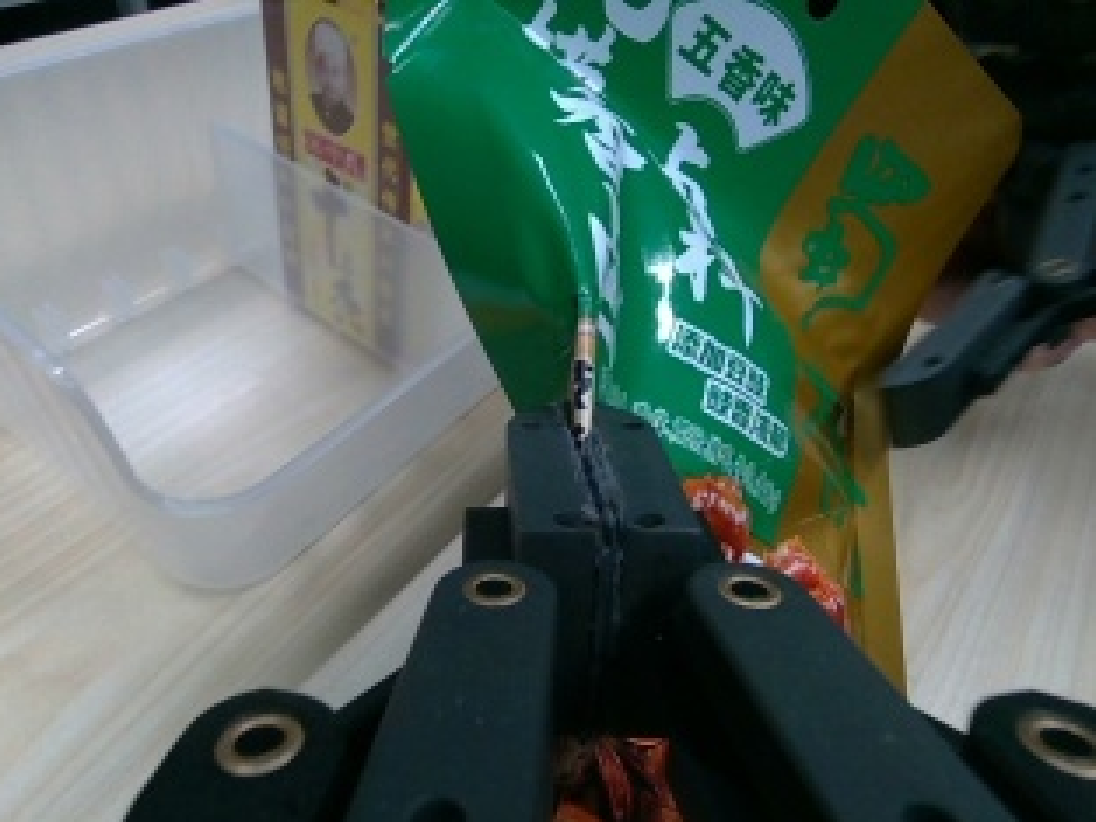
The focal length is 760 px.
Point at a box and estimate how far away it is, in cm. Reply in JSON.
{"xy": [61, 183], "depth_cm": 24.5}
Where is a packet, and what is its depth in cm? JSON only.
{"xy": [712, 166], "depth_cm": 14.7}
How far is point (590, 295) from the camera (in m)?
0.112
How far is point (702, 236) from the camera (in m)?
0.139
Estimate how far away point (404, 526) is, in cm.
23.8
